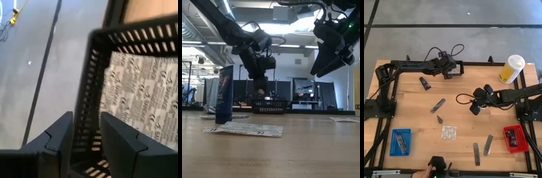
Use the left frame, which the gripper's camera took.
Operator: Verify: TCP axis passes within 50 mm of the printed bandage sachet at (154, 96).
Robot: no
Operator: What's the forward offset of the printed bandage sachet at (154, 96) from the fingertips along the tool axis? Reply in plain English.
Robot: Approximately 51 mm.
